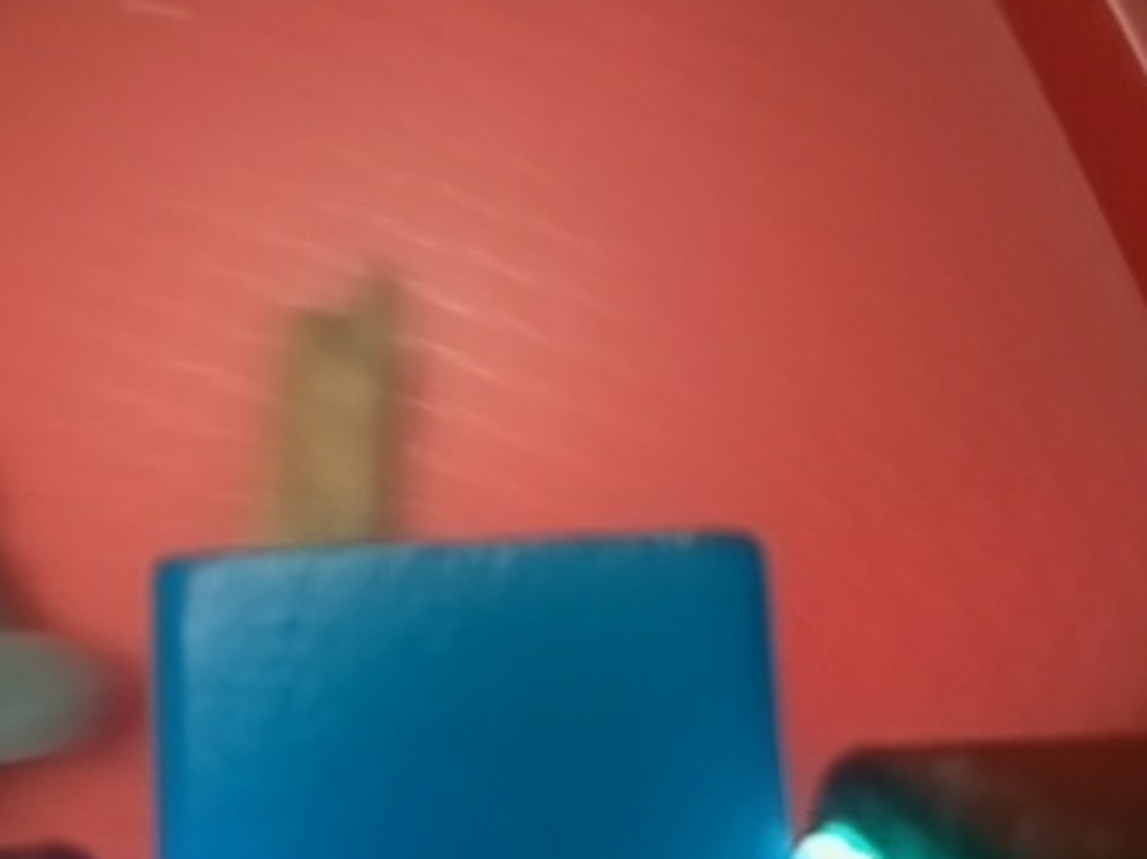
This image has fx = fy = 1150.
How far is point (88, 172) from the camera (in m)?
0.187
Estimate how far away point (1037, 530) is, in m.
0.181
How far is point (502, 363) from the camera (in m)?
0.184
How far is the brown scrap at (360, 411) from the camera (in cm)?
19.0
